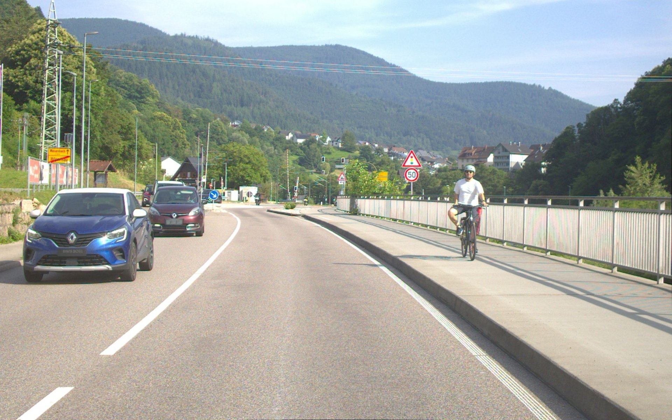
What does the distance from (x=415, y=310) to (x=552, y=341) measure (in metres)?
4.78

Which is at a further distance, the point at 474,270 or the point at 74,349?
the point at 474,270

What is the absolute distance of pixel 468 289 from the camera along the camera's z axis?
16039 mm

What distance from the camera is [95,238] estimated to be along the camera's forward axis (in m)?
19.8

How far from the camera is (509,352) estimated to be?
1119 cm

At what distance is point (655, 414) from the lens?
7.18 metres

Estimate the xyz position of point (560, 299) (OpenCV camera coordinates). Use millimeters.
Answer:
(2753, 1127, 14585)

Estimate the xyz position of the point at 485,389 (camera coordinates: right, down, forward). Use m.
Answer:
(1.16, 1.39, 9.17)

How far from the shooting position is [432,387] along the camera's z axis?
30.1 ft

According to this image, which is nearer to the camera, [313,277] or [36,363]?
[36,363]

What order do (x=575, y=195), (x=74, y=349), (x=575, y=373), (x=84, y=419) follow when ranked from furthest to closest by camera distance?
(x=575, y=195) > (x=74, y=349) > (x=575, y=373) > (x=84, y=419)

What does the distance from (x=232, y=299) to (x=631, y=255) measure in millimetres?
6379

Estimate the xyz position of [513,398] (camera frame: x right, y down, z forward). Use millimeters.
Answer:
(1312, 1400, 8758)

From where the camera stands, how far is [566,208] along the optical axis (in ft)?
76.4

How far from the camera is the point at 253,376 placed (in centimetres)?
973

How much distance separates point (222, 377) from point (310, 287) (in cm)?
890

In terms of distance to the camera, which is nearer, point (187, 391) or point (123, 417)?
point (123, 417)

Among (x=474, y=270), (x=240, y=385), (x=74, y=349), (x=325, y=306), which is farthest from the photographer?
(x=474, y=270)

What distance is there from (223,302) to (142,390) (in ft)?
22.8

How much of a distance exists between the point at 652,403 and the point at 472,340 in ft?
16.0

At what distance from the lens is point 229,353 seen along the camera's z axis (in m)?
11.2

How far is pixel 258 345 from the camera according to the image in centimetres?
1181

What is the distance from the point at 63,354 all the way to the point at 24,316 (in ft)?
11.9
